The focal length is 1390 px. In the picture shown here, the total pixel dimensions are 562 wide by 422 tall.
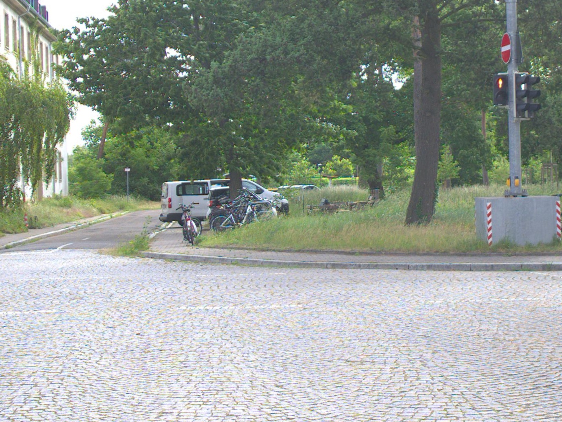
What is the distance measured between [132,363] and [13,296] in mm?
7895

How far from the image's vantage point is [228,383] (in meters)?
10.7

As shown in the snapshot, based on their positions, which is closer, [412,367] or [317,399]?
[317,399]

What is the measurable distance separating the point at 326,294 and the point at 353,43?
13361 mm

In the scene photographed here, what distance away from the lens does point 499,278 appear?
20.8 metres

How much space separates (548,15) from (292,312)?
20.8 meters

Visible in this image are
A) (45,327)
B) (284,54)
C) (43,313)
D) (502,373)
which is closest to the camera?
(502,373)

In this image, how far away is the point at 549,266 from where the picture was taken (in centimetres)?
2422

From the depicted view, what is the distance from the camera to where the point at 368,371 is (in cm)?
1127

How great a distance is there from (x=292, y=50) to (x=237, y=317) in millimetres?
14876

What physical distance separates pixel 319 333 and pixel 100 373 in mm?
3339

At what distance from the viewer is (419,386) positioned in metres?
10.3

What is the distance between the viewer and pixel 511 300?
57.1ft

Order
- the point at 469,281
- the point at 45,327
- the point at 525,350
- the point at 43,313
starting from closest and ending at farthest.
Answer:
the point at 525,350
the point at 45,327
the point at 43,313
the point at 469,281

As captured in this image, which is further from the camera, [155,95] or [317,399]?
[155,95]

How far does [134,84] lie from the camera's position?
4996 centimetres

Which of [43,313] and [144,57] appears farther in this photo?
[144,57]

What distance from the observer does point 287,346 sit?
1306 centimetres

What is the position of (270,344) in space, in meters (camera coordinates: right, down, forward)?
(-0.10, 1.27, 13.33)

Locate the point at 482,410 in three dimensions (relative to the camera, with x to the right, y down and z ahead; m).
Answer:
(1.34, 1.32, 9.28)

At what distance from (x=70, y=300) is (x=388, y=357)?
7597 millimetres

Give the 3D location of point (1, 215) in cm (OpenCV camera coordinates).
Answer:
(-1052, 16, 5242)

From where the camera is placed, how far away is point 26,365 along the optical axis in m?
12.0
